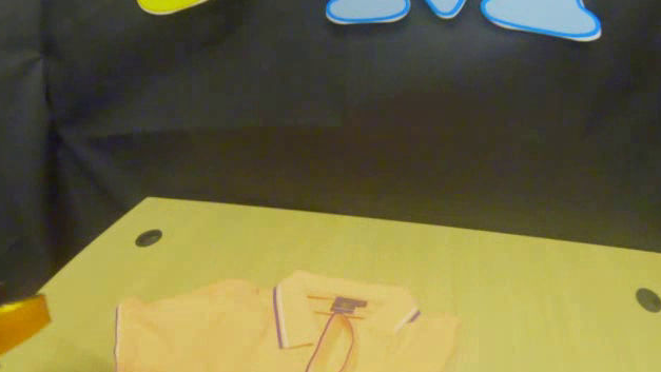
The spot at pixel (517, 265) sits 17.1 inches from the camera.
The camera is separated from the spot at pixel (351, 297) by 15.4 inches.
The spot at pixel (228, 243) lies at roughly 20.8 inches from the camera.
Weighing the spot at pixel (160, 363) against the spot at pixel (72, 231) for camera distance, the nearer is the spot at pixel (160, 363).
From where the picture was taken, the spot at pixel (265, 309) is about 14.5 inches away.
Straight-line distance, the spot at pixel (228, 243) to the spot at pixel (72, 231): 19.0 inches.
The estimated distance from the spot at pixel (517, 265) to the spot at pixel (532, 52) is 13.8 inches.
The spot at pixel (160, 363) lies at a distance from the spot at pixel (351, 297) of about 9.7 inches.
